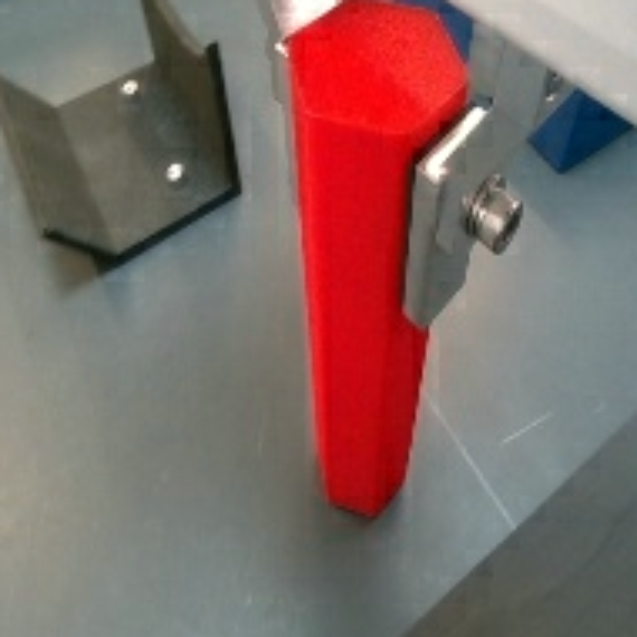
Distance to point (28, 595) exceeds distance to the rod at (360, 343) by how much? Approx. 0.067 metres
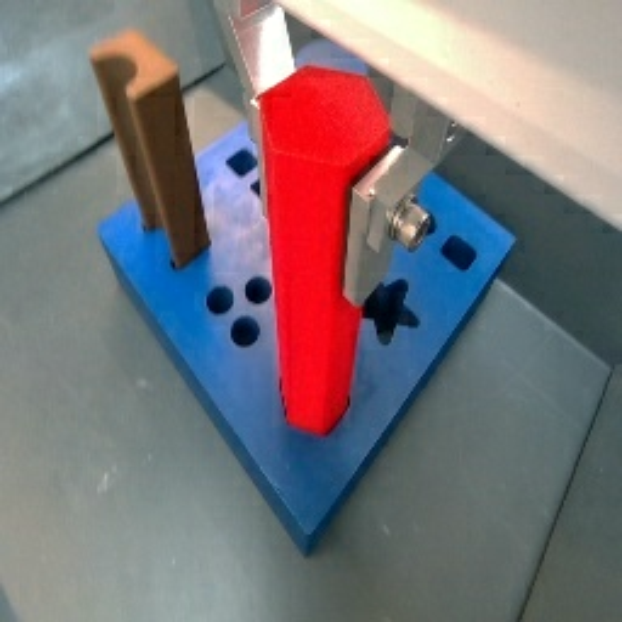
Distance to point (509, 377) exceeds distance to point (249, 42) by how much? Approx. 0.166 metres
